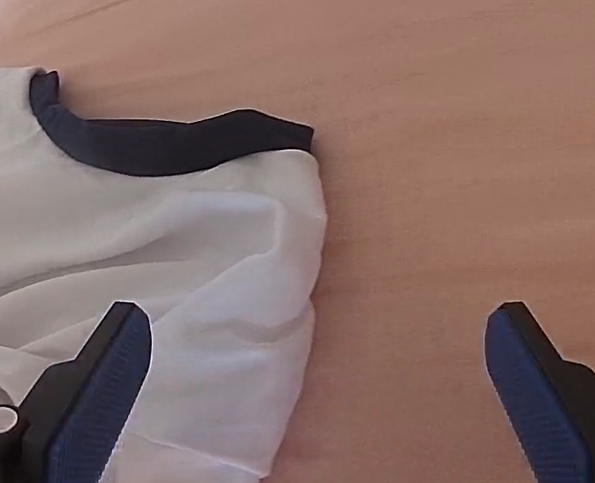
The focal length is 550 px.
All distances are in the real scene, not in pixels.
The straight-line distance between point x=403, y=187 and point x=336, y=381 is 0.060 meters.
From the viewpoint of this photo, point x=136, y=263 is 0.178 meters away.
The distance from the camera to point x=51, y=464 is 0.071 meters.
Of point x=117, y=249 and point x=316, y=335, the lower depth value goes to point x=316, y=335.
